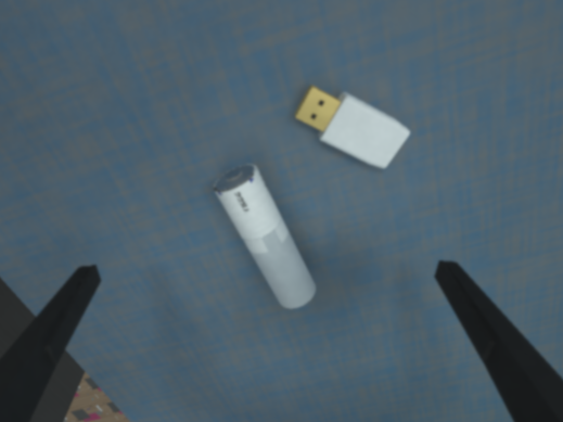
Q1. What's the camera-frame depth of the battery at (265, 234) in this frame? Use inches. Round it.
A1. I'd say 6 in.

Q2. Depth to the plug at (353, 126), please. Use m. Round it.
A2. I'd say 0.14 m.

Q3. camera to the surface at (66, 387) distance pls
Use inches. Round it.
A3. It's 25 in away.

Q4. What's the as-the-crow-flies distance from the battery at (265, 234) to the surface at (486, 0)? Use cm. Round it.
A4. It's about 11 cm.

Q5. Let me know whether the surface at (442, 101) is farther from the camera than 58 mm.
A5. Yes.

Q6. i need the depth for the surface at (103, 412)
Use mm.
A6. Close to 1480 mm.

